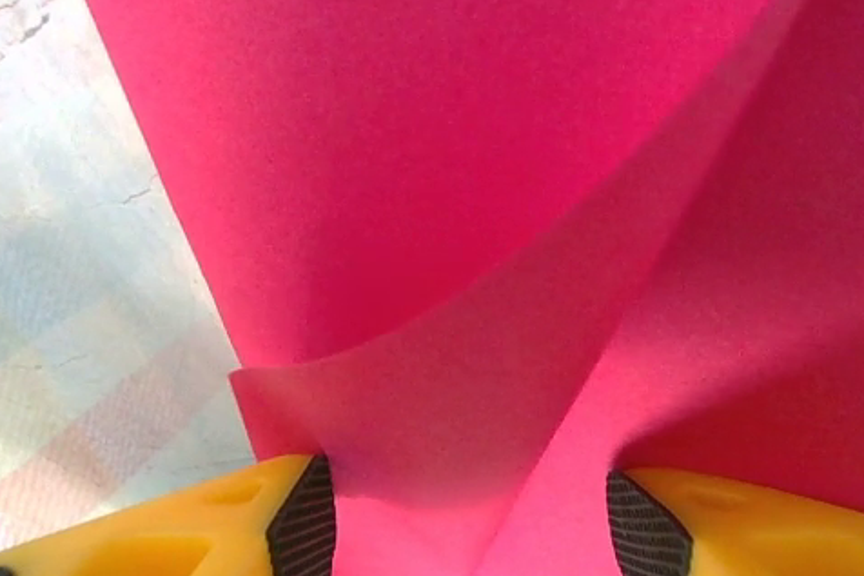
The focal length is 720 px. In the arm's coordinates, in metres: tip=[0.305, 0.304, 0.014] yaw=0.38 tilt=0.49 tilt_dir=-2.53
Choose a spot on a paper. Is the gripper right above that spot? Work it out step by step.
Paper: at (556, 104)
Spot straight below the gripper: (495, 465)
Error right in the image: about 0.006 m
Error up in the image: about 0.053 m
Image right, in the arm's axes = (cos(yaw), sin(yaw)) = (cos(0.38), sin(0.38)) = (0.929, 0.371)
Image up, in the arm's axes = (-sin(yaw), cos(yaw)) = (-0.371, 0.929)
Move = error right * image right + error up * image up = 0.006 * (0.929, 0.371) + 0.053 * (-0.371, 0.929) = (-0.014, 0.051) m
Target = tip + move = (0.305, 0.304) + (-0.014, 0.051) = (0.291, 0.355) m
Distance to move = sqrt((-0.014)^2 + 0.051^2) = 0.053 m
Lined up (within 0.02 m)? 0.053 >= 0.02, so no
